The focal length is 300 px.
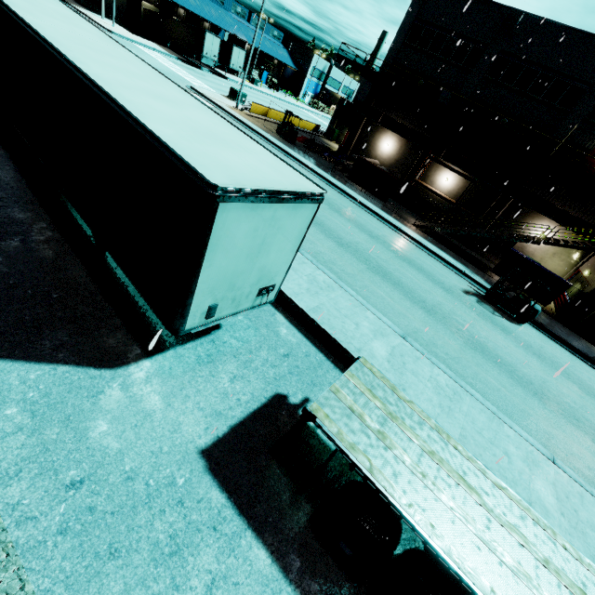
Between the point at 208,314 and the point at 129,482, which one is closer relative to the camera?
the point at 129,482

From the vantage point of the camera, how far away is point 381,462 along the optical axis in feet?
15.0

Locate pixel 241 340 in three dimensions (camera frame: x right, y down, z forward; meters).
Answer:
(-1.41, 1.09, 7.48)

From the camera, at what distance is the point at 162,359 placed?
620 cm

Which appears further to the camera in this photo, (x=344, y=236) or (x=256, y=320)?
(x=344, y=236)

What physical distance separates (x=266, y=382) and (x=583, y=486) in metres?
8.85

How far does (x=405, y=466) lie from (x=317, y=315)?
475cm

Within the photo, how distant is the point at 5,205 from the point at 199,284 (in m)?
6.94

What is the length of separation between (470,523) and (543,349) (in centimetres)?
1445

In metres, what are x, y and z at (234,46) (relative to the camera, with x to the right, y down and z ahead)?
(-9.16, -36.72, 43.44)

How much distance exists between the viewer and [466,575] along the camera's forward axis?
3822mm

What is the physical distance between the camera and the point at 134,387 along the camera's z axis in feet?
18.2

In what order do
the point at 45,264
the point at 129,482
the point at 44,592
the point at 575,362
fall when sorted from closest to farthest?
the point at 44,592 → the point at 129,482 → the point at 45,264 → the point at 575,362

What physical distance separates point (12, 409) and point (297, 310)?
247 inches

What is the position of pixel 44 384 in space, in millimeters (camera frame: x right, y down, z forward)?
(-4238, 1454, 4977)

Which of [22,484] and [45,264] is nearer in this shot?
[22,484]

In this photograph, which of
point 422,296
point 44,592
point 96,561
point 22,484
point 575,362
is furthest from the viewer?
point 575,362

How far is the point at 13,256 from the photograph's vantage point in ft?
21.7

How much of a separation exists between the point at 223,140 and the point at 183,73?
125 ft

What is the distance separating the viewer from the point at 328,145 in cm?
3716

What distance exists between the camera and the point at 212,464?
201 inches

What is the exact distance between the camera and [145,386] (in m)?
5.64

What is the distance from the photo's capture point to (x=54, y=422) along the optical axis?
179 inches
